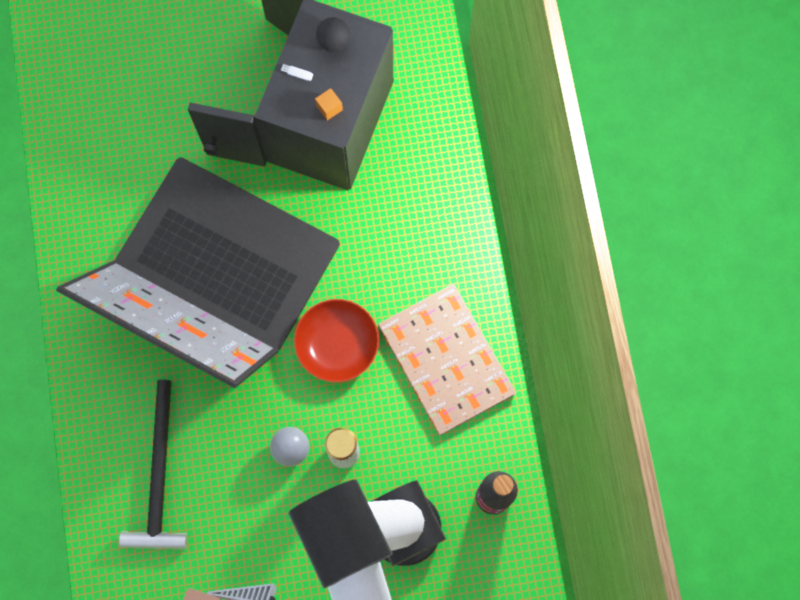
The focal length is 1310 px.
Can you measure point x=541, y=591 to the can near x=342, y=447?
About 0.42 m.

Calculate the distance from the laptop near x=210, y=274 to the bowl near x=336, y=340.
Looks like 0.25 m.

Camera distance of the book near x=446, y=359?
Approximately 2.26 m.

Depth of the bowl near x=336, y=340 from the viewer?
The depth is 2.28 m.

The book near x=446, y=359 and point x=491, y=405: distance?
Straight line: 0.11 m.

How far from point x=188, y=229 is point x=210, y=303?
Best guess: 0.14 m.

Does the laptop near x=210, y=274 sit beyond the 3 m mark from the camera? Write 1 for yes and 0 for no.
0

